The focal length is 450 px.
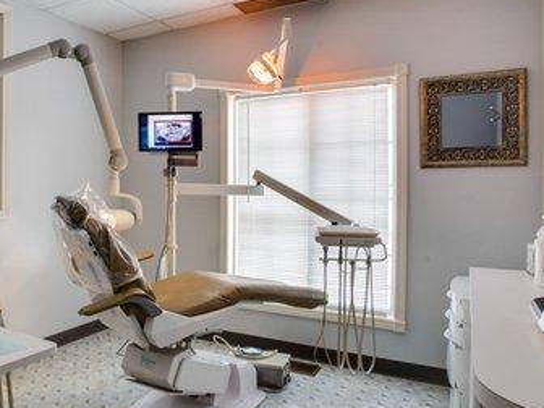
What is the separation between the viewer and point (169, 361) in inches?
83.6

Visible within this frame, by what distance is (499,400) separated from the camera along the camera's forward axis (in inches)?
37.0

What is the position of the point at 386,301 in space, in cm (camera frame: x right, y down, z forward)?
(72, 64, 317)

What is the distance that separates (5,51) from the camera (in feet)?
9.05

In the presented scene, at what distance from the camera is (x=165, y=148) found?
103 inches

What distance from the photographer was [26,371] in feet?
8.91

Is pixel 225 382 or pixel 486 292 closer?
pixel 486 292

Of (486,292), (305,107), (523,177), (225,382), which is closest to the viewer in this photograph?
(486,292)

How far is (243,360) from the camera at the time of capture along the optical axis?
9.14 feet

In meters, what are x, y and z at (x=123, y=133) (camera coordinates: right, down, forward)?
(-1.30, -0.62, 3.82)

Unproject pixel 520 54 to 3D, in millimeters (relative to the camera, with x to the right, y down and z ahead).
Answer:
(1330, -826, 2806)

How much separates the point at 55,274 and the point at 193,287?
1.50 metres

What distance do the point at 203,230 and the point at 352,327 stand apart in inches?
50.9

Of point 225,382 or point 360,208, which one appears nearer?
point 225,382

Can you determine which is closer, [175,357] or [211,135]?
[175,357]

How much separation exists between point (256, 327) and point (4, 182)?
2080mm

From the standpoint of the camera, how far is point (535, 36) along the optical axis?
278 centimetres

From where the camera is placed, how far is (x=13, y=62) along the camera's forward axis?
1.55m

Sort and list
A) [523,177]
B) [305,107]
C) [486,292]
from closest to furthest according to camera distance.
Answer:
[486,292]
[523,177]
[305,107]

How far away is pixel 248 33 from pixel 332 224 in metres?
1.60

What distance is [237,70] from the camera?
11.3 feet

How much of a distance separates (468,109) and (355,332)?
153cm

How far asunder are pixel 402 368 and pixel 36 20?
11.2ft
